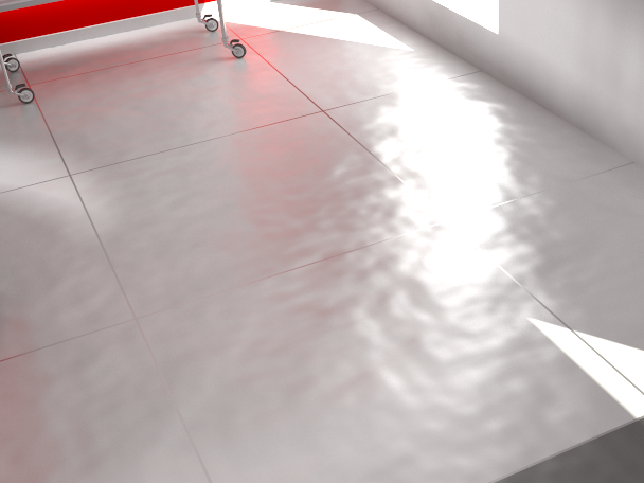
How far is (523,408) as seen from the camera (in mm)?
3298

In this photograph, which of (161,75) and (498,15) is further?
(161,75)

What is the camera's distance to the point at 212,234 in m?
4.52

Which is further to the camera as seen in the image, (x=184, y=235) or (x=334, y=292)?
(x=184, y=235)

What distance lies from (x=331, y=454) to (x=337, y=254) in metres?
1.25

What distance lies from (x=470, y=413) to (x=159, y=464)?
1.09m

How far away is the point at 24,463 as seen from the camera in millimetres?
3323

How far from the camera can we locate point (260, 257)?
14.1 feet

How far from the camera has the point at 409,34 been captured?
662 centimetres

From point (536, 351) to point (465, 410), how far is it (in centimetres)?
43

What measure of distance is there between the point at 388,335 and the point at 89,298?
1.35 metres

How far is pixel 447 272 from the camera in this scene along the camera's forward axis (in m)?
4.06

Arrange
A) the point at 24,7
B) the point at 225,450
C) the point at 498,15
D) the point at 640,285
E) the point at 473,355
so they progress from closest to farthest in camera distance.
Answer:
1. the point at 225,450
2. the point at 473,355
3. the point at 640,285
4. the point at 498,15
5. the point at 24,7

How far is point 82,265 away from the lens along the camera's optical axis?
439 centimetres

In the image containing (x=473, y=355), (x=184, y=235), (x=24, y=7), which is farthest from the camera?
(x=24, y=7)

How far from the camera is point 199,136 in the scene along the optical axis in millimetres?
5472

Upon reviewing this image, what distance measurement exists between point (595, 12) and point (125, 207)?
2585 millimetres

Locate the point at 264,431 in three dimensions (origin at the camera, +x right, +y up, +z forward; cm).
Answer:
(-20, -67, 333)

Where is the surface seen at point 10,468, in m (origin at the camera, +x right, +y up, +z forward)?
(-1.07, -0.78, 3.31)

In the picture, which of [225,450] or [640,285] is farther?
[640,285]

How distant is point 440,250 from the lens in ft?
13.8

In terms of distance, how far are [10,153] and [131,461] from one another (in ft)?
9.19

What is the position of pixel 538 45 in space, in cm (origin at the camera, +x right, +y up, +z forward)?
(123, 112, 526)
